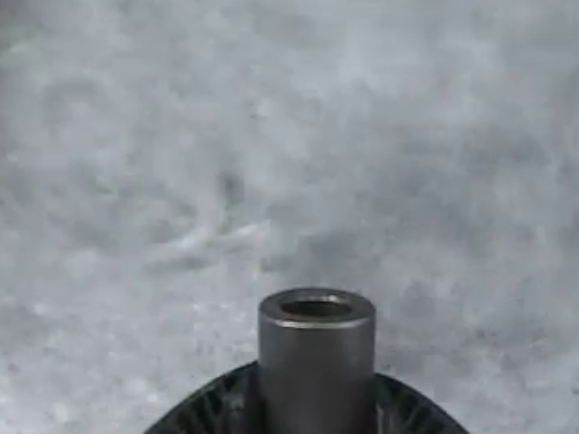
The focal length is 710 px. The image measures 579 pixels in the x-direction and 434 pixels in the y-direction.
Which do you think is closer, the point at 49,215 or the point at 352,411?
the point at 352,411

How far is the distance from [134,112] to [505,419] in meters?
0.090

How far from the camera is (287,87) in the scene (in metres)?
0.128

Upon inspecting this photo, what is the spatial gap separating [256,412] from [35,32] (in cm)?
7.6

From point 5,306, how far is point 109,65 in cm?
4.9

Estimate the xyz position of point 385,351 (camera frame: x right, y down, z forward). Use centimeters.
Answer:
(1.8, 2.6, 13.4)

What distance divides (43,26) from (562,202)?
0.096 metres

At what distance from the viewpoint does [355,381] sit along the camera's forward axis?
0.111 metres

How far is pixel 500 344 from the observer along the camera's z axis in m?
0.132

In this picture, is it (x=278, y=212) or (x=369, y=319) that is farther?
(x=278, y=212)

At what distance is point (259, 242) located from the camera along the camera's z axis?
0.133 metres

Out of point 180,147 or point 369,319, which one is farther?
point 180,147

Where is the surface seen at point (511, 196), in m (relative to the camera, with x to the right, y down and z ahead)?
(0.040, -0.004, 0.127)

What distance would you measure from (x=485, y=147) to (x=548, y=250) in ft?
0.074

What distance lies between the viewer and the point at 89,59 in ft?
0.430

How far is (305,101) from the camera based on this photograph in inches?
5.06

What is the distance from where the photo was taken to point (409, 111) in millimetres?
127

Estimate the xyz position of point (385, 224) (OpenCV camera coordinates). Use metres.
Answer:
(0.018, 0.001, 0.130)

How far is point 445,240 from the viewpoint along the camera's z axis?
130 mm

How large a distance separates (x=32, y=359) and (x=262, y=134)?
62 millimetres

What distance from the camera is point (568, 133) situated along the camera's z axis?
12.4 centimetres
